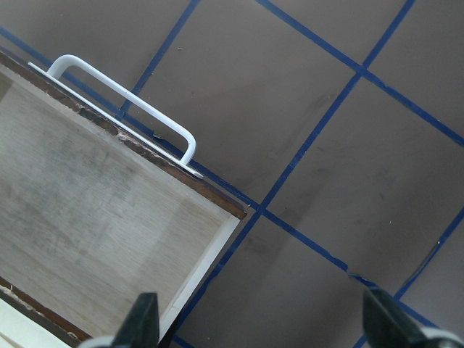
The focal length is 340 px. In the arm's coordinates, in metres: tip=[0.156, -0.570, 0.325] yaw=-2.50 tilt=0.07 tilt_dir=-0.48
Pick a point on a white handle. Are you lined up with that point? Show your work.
White handle: at (67, 61)
Spot straight below the gripper: (251, 206)
Offset right in the picture ~ -0.180 m
Offset up in the picture ~ 0.167 m
Picture right, in the arm's axes = (cos(yaw), sin(yaw)) = (cos(-2.50), sin(-2.50)) = (-0.801, -0.598)
Picture up, in the arm's axes = (-sin(yaw), cos(yaw)) = (0.598, -0.801)
Move = offset right * picture right + offset up * picture up = -0.180 * (-0.801, -0.598) + 0.167 * (0.598, -0.801) = (0.244, -0.026) m
New position = tip + move = (0.156, -0.570) + (0.244, -0.026) = (0.400, -0.596) m
Distance to move = sqrt(0.244**2 + (-0.026)**2) = 0.245 m
Lined up (within 0.02 m)? 0.245 >= 0.02, so no
